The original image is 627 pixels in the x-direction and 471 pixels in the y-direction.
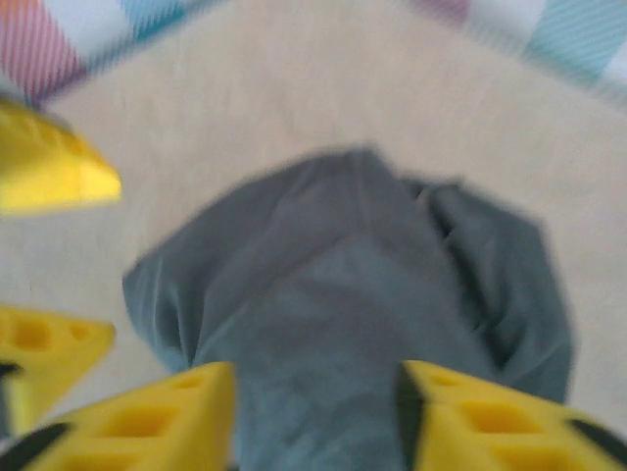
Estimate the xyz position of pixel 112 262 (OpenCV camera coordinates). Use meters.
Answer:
(-0.187, 0.024, 0.363)

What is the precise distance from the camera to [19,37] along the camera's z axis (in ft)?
1.547

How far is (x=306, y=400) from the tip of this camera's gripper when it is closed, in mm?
153

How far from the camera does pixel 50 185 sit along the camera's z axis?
0.649ft

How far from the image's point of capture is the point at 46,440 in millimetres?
61

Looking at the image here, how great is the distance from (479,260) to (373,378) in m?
0.130

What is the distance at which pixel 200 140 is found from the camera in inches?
16.83

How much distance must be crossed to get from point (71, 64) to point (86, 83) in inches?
2.63

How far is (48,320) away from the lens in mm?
125

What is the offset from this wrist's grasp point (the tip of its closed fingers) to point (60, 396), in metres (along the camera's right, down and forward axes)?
(-0.084, 0.018, 0.033)

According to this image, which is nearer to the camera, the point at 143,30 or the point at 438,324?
the point at 438,324

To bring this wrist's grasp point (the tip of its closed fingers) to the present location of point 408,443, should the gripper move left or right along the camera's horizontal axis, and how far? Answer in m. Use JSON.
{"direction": "right", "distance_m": 0.021}

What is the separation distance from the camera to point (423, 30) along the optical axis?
18.98 inches

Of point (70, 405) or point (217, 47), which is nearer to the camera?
point (70, 405)

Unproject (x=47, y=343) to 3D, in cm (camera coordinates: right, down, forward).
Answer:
(-8.3, 3.4, 12.2)

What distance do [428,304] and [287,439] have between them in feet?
0.406

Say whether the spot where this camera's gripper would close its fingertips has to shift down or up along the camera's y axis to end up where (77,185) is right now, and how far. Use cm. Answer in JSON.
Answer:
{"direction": "up", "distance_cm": 6.2}

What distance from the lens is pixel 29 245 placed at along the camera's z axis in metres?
0.382

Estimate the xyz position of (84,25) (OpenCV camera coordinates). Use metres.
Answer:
(-0.301, -0.284, 0.512)

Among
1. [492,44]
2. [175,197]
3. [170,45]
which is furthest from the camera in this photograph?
[170,45]

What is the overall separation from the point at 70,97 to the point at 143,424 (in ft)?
1.771

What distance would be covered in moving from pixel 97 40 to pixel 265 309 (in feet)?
1.654

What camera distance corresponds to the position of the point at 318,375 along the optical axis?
0.776 feet

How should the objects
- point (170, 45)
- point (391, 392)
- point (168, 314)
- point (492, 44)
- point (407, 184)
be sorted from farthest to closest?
1. point (170, 45)
2. point (492, 44)
3. point (407, 184)
4. point (168, 314)
5. point (391, 392)

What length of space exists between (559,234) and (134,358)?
14.93 inches

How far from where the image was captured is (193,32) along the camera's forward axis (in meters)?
0.526

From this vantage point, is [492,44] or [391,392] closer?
[391,392]
